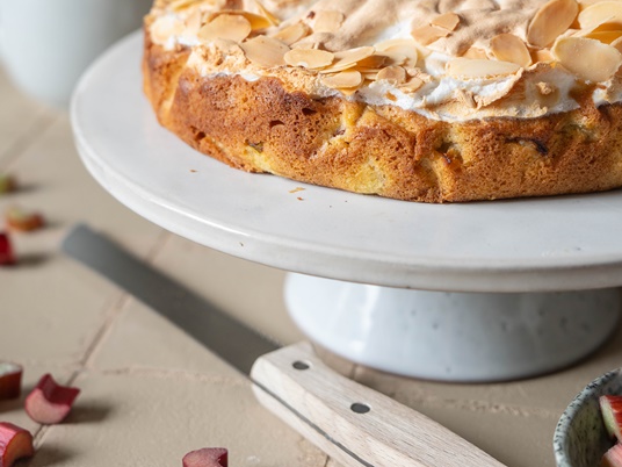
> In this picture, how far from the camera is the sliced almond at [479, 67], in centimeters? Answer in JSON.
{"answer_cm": 55.6}
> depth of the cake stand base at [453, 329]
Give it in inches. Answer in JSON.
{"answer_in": 24.3}
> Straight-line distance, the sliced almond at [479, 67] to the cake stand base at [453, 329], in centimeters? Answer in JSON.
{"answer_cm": 11.2}
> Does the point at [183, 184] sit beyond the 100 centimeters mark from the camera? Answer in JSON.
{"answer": false}
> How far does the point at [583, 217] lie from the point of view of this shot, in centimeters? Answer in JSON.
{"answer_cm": 55.2}
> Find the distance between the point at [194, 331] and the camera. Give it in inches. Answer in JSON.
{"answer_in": 24.9}
